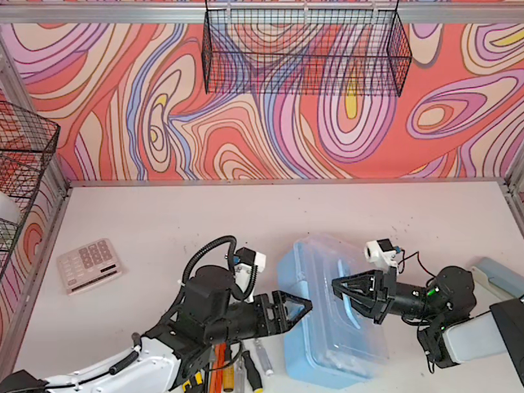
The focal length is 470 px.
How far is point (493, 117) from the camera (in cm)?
114.3
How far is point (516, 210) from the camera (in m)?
1.230
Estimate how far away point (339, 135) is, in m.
1.185
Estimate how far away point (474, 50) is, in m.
1.020
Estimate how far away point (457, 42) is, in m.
1.005
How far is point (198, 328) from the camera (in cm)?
67.0
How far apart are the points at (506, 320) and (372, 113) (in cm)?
69.5
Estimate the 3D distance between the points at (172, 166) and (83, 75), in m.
0.307
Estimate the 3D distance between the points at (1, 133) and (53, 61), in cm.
18.8
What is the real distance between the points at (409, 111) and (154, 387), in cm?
86.9
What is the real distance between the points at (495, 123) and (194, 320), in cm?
90.6
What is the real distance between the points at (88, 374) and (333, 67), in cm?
81.7
